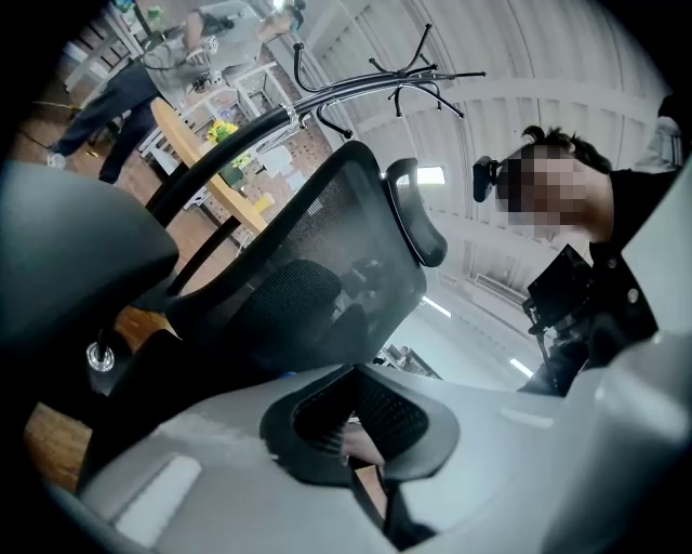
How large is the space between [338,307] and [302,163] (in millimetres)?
2520

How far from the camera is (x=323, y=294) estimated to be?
0.302 m

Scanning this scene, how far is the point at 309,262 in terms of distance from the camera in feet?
0.897

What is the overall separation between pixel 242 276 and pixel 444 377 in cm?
391.6

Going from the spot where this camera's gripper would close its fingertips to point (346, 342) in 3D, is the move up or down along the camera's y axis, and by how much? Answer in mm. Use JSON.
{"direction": "down", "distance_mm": 91}

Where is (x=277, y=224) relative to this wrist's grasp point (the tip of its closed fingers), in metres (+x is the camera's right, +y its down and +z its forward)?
(-0.115, -0.136, 0.115)

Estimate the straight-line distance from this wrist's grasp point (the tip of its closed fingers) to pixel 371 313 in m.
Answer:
0.285

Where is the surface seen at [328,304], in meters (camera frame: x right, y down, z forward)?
(-0.040, 0.048, 0.313)

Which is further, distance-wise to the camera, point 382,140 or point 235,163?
point 382,140

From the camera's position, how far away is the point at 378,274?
0.384 metres

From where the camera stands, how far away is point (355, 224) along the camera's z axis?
1.045ft

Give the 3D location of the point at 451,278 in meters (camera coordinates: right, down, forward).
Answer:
(1.679, -0.019, 2.430)

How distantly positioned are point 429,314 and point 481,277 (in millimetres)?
1915

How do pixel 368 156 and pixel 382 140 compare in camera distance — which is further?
pixel 382 140

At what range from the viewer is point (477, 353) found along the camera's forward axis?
8.820 feet

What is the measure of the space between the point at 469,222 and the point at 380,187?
2.015 metres

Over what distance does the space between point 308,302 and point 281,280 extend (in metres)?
0.064

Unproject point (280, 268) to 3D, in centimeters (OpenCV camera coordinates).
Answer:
(-10.6, -1.7, 24.3)

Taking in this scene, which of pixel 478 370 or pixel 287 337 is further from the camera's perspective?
pixel 478 370

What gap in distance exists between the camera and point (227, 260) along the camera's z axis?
1579 millimetres

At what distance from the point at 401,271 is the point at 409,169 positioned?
258 millimetres

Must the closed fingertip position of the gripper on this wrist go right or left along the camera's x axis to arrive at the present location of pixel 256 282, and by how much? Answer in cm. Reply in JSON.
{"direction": "left", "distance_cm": 14.5}

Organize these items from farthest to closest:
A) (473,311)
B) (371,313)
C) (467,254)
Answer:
(473,311)
(467,254)
(371,313)

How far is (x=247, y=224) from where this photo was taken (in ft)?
1.414

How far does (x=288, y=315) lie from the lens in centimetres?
26.8

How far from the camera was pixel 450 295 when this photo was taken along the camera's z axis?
9.005ft

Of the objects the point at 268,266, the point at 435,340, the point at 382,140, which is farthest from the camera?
the point at 435,340
